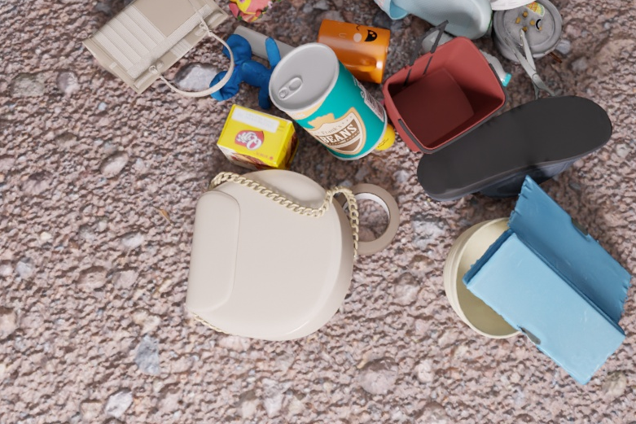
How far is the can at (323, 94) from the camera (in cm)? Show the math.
Opposite edges: (286, 54), (372, 151)
Physical size ≈ 17.2 cm
Size in the image = sqrt((372 - 286)^2 + (151 - 54)^2) = 130 px
Focal length ≈ 750 px
Distance from the camera = focal length * physical size / size in the image = 750 * 17.2 / 130 = 99.2 cm
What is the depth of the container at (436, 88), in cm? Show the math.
Opposite edges: (393, 125), (490, 63)
Physical size ≈ 15.1 cm
Size in the image = sqrt((490 - 393)^2 + (125 - 63)^2) = 115 px
Distance from the camera = focal length * physical size / size in the image = 750 * 15.1 / 115 = 98.5 cm
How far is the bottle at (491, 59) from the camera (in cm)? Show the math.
Opposite edges: (422, 39), (511, 75)
Physical size ≈ 14.0 cm
Size in the image = sqrt((511 - 422)^2 + (75 - 39)^2) = 96 px
Distance from the camera = focal length * physical size / size in the image = 750 * 14.0 / 96 = 109.4 cm
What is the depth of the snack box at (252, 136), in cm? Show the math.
Opposite edges: (221, 130), (295, 151)
Physical size ≈ 10.4 cm
Size in the image = sqrt((295 - 221)^2 + (151 - 130)^2) = 77 px
Distance from the camera = focal length * physical size / size in the image = 750 * 10.4 / 77 = 101.3 cm
